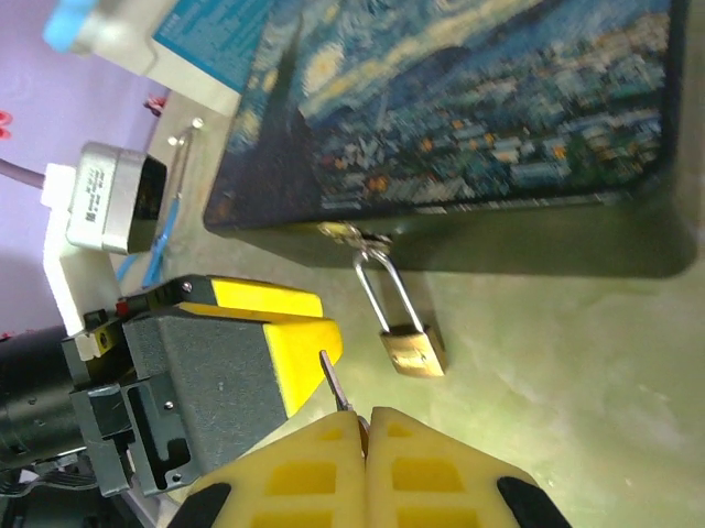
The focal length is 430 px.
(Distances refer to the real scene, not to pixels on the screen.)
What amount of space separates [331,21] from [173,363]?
20.0 centimetres

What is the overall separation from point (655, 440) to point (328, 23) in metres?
0.251

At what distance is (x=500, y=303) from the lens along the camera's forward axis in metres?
0.214

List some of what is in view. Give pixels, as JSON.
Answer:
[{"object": "key", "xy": [334, 381]}]

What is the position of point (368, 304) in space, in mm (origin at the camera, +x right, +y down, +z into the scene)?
(8, 25, 272)

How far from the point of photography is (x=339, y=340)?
0.177 metres

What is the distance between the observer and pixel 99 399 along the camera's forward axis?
14.8 cm

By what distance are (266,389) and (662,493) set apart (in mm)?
146

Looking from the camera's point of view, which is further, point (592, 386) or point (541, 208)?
point (592, 386)

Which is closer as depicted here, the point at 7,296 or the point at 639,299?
the point at 639,299

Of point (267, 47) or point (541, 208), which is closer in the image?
point (541, 208)

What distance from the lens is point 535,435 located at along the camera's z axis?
0.185 m

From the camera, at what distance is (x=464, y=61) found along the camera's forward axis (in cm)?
16.0

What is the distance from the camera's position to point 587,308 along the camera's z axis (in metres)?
0.186

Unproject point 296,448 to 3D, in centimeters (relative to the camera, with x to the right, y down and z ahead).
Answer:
(-1.0, 3.2, 7.4)

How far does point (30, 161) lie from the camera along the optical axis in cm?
63.7

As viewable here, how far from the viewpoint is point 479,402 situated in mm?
206

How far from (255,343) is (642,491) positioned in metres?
0.151
